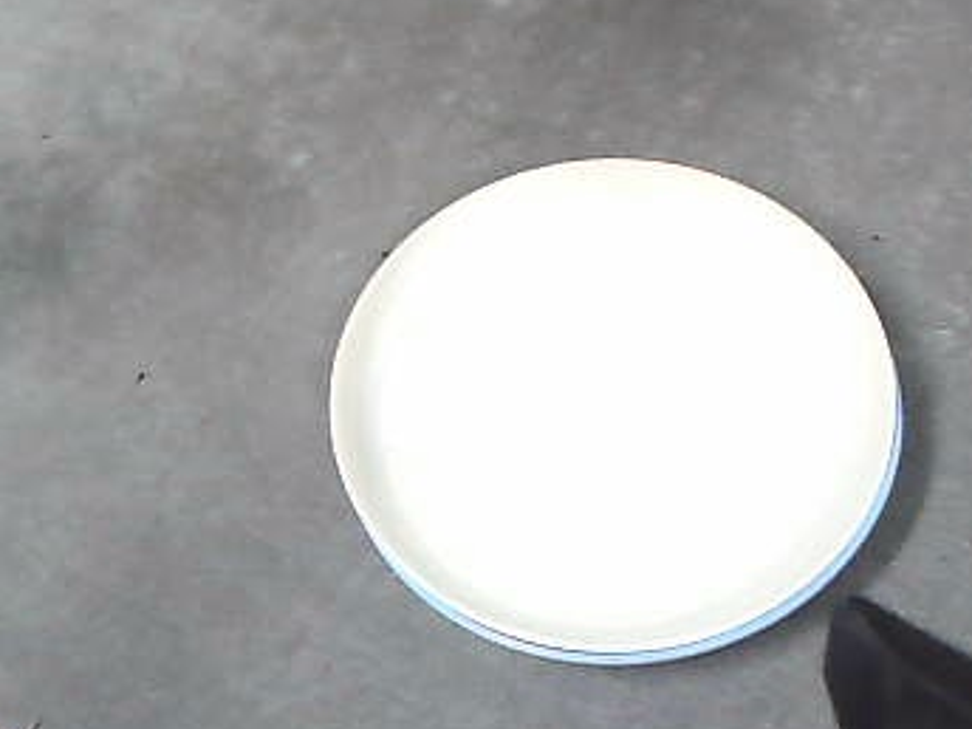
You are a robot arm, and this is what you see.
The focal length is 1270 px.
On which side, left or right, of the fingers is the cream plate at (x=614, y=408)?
right
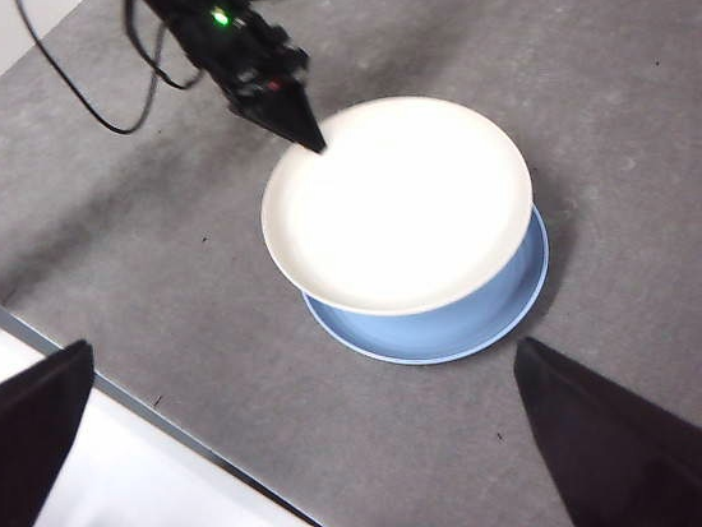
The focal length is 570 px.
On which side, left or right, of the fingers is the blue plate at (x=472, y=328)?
right
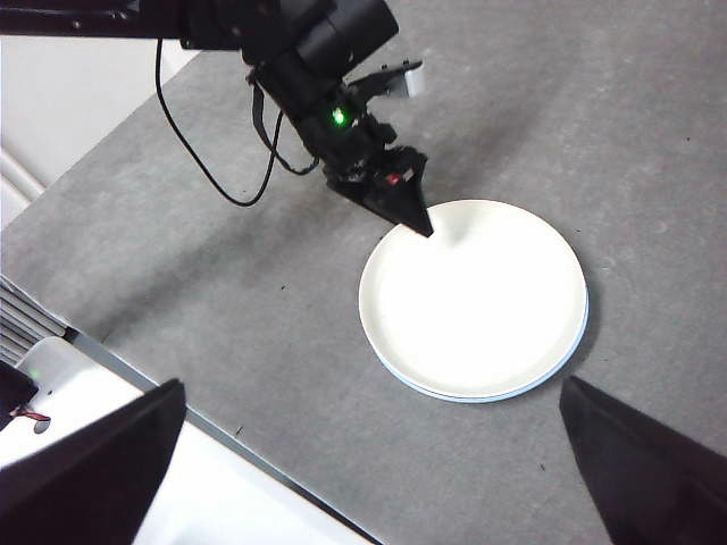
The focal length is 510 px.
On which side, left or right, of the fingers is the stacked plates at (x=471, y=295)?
right
